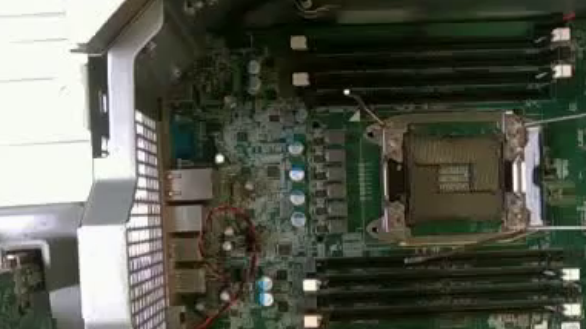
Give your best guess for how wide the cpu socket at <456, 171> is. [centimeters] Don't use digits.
Nine centimetres
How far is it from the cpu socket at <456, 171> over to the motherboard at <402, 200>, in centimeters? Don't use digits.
Four centimetres
